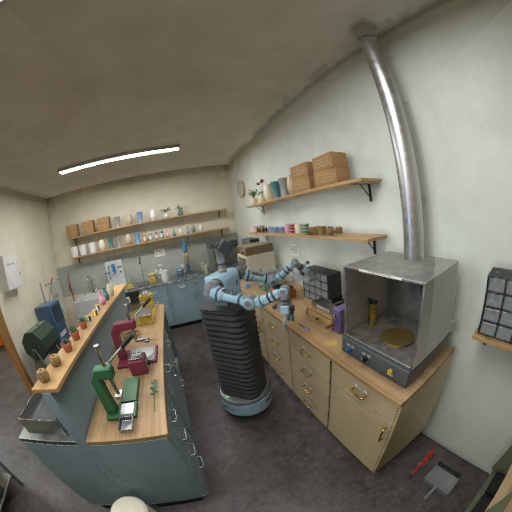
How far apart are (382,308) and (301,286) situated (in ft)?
4.207

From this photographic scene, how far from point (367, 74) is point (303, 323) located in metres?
1.920

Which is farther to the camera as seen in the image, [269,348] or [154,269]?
[154,269]

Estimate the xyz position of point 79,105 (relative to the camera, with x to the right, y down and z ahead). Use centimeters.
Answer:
(-140.3, -119.6, 113.4)

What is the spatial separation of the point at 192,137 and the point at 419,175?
2.586m

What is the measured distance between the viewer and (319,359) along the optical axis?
1364mm

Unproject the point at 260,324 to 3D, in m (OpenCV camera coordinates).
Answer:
(0.049, 0.743, 2.392)

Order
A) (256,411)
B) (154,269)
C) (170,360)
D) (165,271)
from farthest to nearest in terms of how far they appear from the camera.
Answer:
(154,269) → (165,271) → (170,360) → (256,411)

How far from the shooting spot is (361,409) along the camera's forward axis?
3.228 feet

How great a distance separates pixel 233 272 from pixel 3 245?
3.295 m

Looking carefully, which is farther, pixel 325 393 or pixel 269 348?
pixel 269 348

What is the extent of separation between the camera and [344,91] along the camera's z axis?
1.326 metres

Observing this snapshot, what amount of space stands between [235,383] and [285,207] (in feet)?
6.356

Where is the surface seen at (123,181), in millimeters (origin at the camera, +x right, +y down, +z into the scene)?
(-2515, -1414, 3655)

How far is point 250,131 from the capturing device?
2.719m

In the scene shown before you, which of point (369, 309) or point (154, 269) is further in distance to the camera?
point (154, 269)

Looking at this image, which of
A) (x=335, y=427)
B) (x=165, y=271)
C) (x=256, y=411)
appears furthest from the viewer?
(x=165, y=271)

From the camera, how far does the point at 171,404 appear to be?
1.157m

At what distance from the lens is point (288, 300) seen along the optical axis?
1.272 m

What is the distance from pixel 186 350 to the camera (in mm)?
3048

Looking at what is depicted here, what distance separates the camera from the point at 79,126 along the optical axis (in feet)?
4.683

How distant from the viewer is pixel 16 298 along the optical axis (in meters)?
1.872

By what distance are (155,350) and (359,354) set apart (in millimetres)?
1377
